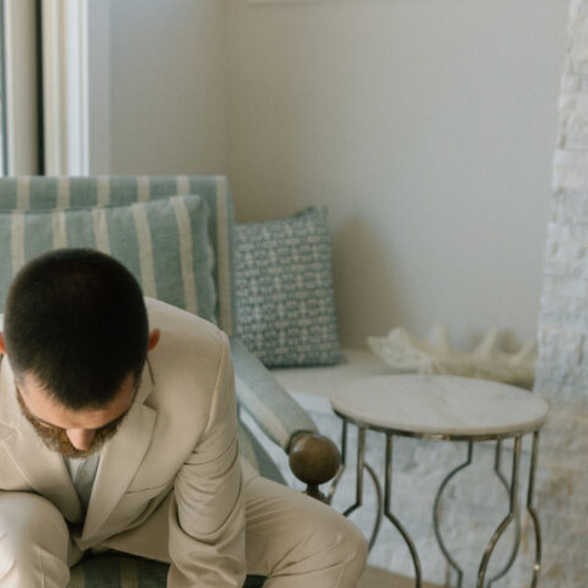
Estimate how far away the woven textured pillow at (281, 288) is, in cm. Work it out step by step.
Edge pixels: (278, 219), (292, 368)
True span ≈ 35.8 cm
Span in pixels = √((292 − 278)² + (368 − 219)²) = 150 px
Focal length ≈ 1100 px
Distance = focal length × true span / span in pixels = 1100 × 35.8 / 150 = 262.5 cm
